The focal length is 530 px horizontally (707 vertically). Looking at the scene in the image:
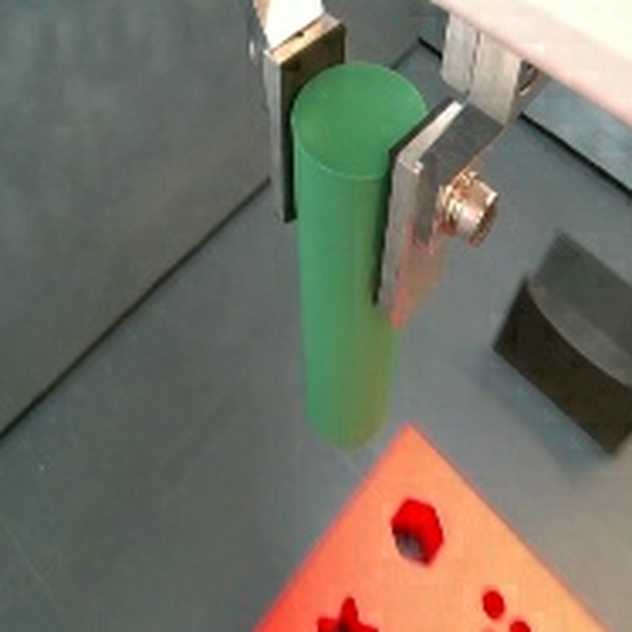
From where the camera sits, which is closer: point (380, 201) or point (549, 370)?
point (380, 201)

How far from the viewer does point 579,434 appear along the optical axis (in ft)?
1.428

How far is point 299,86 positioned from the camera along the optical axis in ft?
0.442

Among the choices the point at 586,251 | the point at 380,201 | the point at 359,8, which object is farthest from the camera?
the point at 359,8

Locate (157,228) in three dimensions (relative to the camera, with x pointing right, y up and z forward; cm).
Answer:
(-14.0, 5.8, 47.0)

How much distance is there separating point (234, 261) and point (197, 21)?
166 millimetres

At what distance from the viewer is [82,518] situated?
0.382 metres

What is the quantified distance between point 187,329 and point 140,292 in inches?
1.93

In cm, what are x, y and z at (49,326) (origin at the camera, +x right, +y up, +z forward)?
(-21.2, -0.6, 42.0)

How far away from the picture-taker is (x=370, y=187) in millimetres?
123

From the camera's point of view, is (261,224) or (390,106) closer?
(390,106)

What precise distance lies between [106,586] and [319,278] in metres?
0.299

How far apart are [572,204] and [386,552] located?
0.376 meters

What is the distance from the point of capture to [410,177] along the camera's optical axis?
0.112 m

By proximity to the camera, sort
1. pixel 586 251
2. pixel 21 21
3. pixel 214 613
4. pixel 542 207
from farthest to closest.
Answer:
1. pixel 542 207
2. pixel 586 251
3. pixel 21 21
4. pixel 214 613

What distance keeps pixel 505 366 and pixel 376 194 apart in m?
0.373

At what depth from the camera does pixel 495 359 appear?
46.4 centimetres

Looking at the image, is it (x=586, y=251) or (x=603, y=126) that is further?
(x=603, y=126)

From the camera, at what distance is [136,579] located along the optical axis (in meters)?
0.365

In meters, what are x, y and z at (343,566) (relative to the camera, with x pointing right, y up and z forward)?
(0.017, -0.118, 0.328)

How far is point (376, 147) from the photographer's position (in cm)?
12.7

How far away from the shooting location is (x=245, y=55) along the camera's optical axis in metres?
0.516

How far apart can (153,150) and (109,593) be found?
0.274 m
